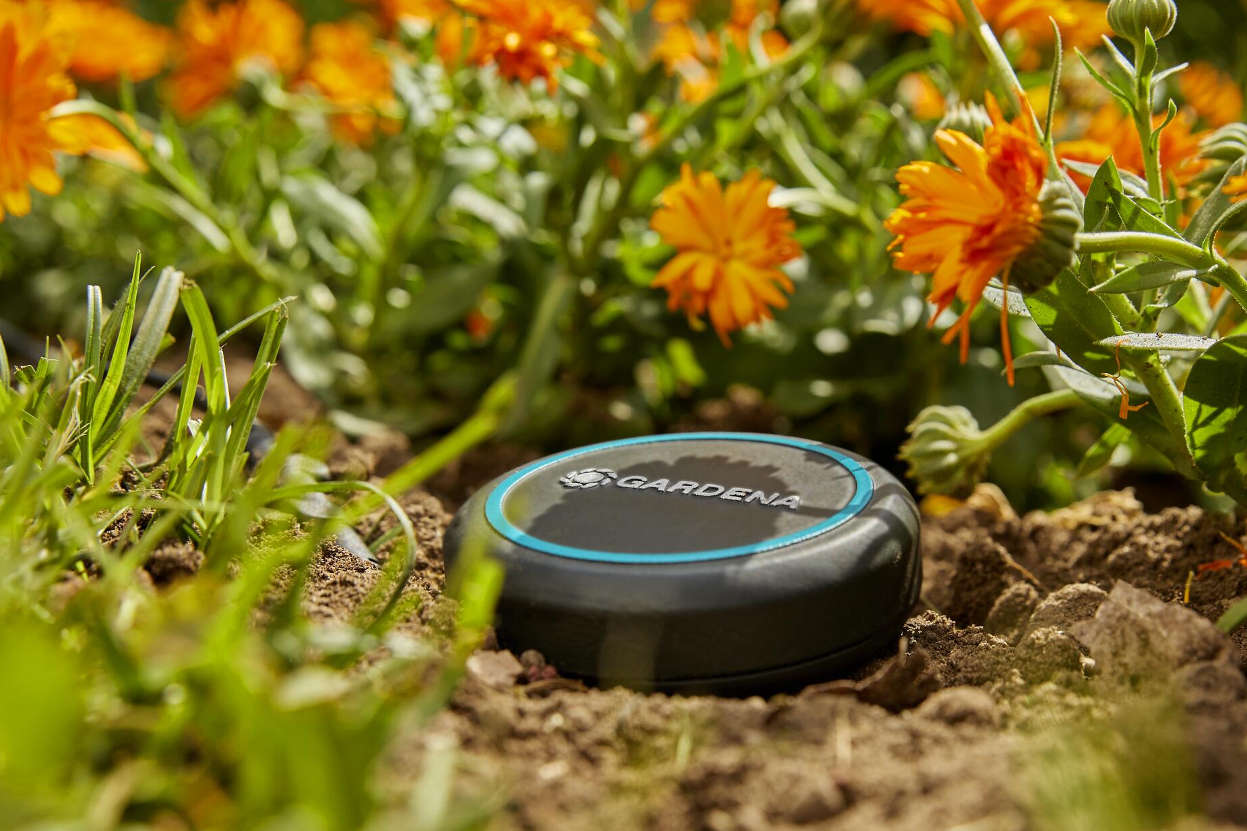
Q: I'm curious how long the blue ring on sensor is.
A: 75 millimetres
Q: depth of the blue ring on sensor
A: 382 millimetres
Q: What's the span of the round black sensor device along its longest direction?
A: 86 millimetres
